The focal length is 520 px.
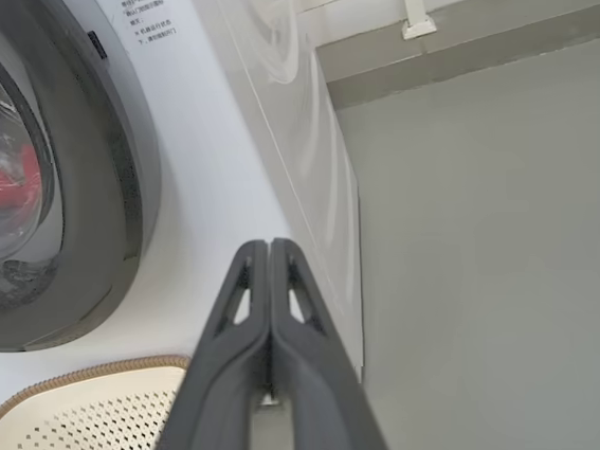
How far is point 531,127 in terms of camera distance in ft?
2.981

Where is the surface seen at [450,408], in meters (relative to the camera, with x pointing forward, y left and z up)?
(0.587, -0.157, -0.191)

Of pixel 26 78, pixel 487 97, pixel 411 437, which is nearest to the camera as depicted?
pixel 26 78

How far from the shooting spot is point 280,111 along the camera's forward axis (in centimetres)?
50.1

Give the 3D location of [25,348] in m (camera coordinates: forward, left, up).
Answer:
(0.523, 0.280, -0.127)

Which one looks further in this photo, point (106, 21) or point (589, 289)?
point (589, 289)

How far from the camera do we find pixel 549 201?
76.6 centimetres

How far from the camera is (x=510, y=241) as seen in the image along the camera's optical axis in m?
0.734

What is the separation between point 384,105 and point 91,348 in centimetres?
79.4

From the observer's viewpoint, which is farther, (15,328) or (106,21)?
(15,328)

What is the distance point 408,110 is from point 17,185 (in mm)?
784

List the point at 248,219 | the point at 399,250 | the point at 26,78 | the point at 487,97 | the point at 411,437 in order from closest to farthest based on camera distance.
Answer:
the point at 26,78
the point at 248,219
the point at 411,437
the point at 399,250
the point at 487,97

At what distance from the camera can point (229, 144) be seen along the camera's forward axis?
1.326 ft

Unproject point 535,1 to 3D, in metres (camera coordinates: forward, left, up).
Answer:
(1.125, -0.514, 0.487)

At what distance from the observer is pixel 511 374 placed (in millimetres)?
592

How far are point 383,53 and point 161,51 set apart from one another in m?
0.888

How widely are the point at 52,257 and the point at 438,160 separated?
0.682 m

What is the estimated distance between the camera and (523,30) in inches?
42.06

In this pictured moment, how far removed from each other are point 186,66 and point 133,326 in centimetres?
31.3

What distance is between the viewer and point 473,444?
1.807ft

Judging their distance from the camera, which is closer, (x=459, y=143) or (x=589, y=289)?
(x=589, y=289)

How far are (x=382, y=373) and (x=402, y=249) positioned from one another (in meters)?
0.208

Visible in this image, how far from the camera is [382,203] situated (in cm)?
88.3
